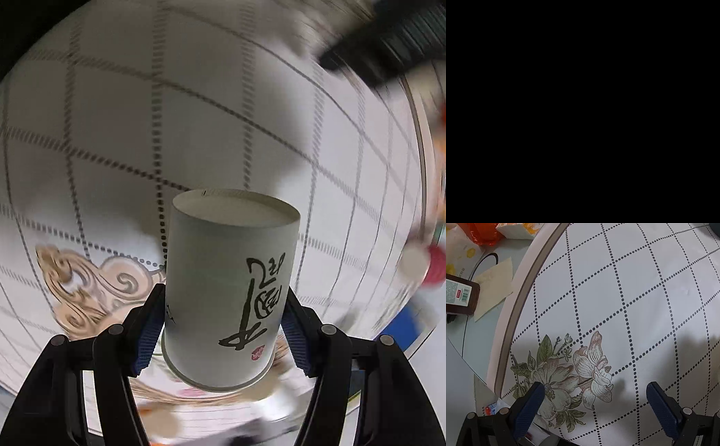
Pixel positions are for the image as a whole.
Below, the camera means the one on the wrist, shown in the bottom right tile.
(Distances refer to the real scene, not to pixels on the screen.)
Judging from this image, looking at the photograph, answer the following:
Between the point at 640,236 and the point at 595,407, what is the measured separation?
0.823 feet

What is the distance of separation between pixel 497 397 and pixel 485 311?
59.0 centimetres

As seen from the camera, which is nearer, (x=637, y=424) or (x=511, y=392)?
(x=637, y=424)

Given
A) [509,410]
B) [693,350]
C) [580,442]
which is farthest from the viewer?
[580,442]

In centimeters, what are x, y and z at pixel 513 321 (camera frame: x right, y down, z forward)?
(-10.8, -2.1, 18.7)

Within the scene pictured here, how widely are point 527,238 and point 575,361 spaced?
0.746 feet

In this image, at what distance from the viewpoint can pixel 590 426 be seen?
0.505 ft

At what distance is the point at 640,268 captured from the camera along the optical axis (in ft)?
0.484

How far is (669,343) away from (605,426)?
13.8cm

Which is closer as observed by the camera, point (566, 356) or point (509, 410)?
point (509, 410)

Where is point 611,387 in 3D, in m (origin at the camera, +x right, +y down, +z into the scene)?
(0.034, 0.064, 0.150)

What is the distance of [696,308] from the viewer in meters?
0.128

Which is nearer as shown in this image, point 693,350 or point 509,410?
point 509,410

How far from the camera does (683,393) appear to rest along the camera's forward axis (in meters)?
0.128

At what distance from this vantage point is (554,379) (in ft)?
0.551

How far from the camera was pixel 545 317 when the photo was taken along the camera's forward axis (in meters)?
0.173

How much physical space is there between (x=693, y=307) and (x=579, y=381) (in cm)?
17.9

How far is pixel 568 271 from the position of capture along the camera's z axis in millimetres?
169

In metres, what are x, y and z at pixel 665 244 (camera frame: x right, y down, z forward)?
(0.118, -0.140, 0.138)

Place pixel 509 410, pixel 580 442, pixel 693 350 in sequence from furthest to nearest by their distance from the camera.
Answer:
pixel 580 442
pixel 693 350
pixel 509 410

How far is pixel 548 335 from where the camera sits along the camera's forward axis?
0.171 m

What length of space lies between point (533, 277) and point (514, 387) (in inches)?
6.76

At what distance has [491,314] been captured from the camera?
0.202 metres
